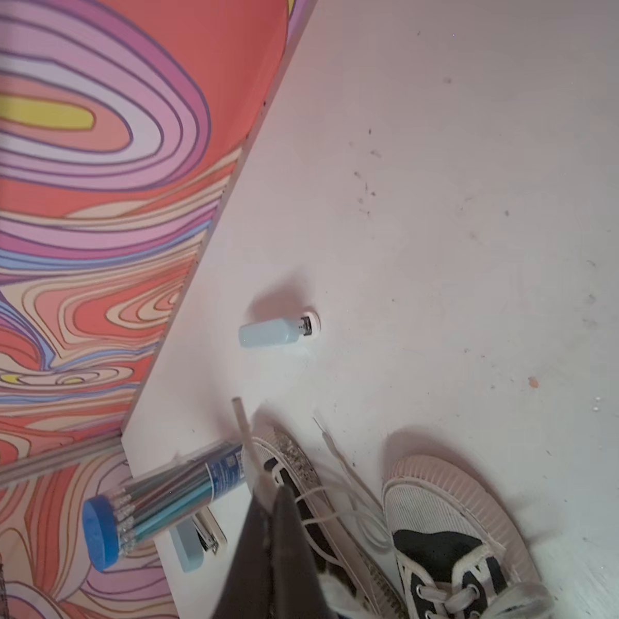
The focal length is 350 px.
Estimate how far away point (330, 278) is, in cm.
38.0
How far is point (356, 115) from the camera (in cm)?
34.7
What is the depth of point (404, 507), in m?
0.30
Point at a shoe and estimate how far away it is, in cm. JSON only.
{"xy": [463, 557], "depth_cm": 26.4}
